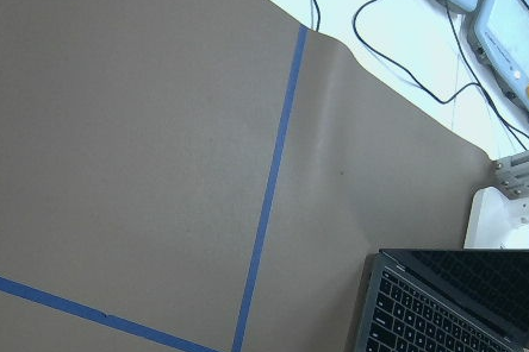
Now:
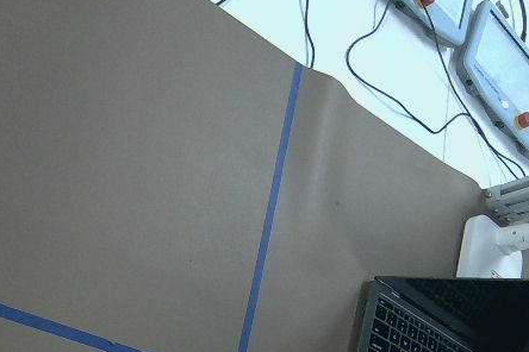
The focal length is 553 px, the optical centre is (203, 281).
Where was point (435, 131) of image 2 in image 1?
[444, 101]
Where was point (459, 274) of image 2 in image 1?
[467, 245]
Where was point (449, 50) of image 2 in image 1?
[460, 17]
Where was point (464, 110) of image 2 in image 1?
[474, 79]
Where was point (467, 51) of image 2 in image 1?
[479, 18]
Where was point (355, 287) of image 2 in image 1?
[359, 259]
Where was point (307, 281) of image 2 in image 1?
[310, 253]
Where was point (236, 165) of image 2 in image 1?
[237, 132]
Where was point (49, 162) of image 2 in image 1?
[39, 125]
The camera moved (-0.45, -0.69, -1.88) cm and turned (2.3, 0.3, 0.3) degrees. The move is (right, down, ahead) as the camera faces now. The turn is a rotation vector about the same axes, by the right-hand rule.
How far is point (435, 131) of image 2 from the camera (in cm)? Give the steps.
Same point in image 1: (444, 101)
Lens distortion: small
Without the rotation = (444, 101) rotated by (-2.3, -0.3, -0.3) degrees = (437, 124)
Parallax in y = 124 - 131 = -7 px, too small to triangulate
Depth by eye: about 98.1 cm
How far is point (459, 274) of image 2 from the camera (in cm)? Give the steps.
Same point in image 1: (467, 245)
Lens distortion: small
Without the rotation = (467, 245) rotated by (-2.3, -0.3, -0.3) degrees = (463, 266)
Parallax in y = 266 - 274 = -8 px, too small to triangulate
Depth by eye: about 74.8 cm
